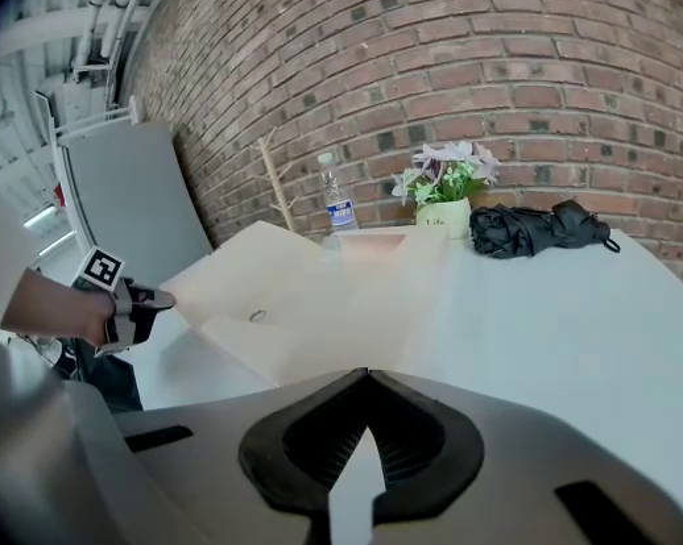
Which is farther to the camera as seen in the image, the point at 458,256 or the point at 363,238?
the point at 363,238

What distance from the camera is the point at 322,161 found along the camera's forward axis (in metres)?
0.412

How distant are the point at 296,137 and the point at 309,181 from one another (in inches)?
5.43

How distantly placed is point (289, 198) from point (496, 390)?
71.2 cm

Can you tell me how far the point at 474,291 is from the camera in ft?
0.732

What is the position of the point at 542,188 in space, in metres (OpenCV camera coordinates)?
(0.442, -0.190, 0.289)

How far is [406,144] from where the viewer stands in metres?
0.401

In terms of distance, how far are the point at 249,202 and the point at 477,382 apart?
0.886 meters

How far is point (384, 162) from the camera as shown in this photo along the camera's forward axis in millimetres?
451

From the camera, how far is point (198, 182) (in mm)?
879

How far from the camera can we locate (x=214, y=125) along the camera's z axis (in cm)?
64.1

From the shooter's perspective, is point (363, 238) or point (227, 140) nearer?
point (363, 238)

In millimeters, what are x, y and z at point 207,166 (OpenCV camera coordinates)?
(-632, -483, 782)

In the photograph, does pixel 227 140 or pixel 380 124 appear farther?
pixel 227 140

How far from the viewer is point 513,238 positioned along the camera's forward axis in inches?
8.87

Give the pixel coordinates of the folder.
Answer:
(290, 288)

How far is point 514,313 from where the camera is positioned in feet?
0.559

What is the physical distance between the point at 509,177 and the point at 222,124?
968 millimetres
